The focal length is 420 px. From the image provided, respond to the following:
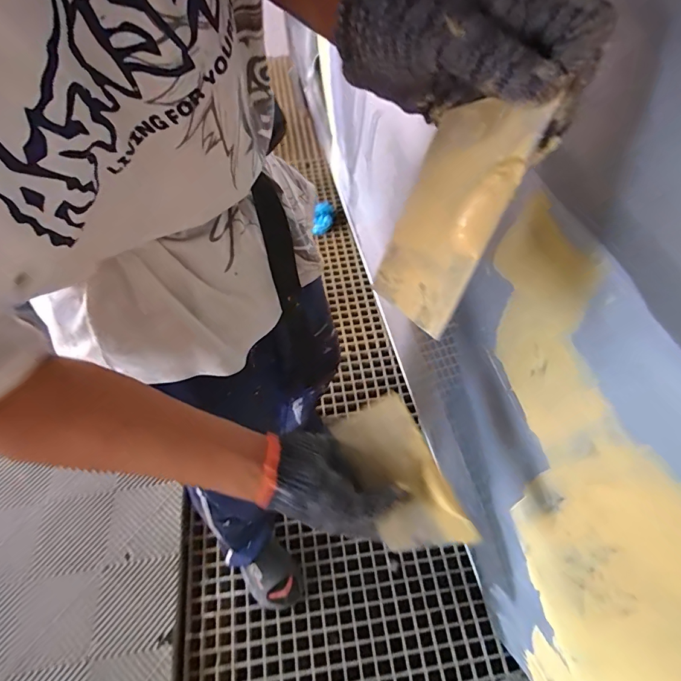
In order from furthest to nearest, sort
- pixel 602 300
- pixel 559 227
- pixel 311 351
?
pixel 311 351
pixel 559 227
pixel 602 300

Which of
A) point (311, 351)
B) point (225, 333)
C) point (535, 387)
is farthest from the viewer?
point (311, 351)

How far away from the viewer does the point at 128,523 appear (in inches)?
43.72

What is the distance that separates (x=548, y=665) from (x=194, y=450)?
0.458m

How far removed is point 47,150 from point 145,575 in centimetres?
111.3

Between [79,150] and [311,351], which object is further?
[311,351]

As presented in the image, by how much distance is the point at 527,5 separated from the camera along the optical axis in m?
0.198

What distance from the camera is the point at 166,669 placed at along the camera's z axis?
93.8cm

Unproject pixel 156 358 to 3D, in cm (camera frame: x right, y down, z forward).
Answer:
(-19.3, 1.9, 43.8)

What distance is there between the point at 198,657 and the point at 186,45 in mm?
1178

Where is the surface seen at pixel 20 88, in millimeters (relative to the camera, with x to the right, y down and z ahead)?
(-151, -119, 197)

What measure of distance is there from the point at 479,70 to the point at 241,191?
0.761ft

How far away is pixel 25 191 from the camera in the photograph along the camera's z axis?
233mm

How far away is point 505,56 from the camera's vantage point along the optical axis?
7.86 inches

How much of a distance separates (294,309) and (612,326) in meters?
0.379

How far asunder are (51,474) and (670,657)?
138.1 centimetres

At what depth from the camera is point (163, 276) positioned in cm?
39.7

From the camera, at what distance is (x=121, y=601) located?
998mm

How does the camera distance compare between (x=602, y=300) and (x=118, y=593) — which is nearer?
(x=602, y=300)

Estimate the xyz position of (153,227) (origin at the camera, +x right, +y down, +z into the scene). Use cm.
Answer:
(-15.8, -9.5, 35.3)

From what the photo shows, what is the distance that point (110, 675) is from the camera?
36.70 inches

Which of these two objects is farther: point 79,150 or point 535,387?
point 535,387

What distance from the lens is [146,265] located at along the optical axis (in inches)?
15.26
